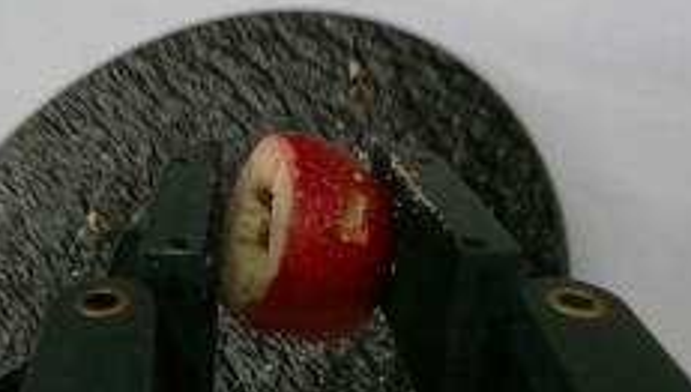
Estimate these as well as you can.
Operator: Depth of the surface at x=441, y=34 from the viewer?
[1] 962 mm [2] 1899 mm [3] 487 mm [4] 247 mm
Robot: [4]
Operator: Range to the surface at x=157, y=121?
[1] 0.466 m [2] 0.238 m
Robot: [2]
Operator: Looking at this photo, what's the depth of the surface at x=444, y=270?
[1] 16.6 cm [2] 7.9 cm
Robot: [2]
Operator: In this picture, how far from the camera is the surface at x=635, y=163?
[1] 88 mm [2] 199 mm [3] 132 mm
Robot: [2]
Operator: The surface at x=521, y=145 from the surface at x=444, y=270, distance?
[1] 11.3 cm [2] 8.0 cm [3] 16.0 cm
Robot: [1]
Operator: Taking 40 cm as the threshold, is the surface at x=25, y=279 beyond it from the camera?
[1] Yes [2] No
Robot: [2]
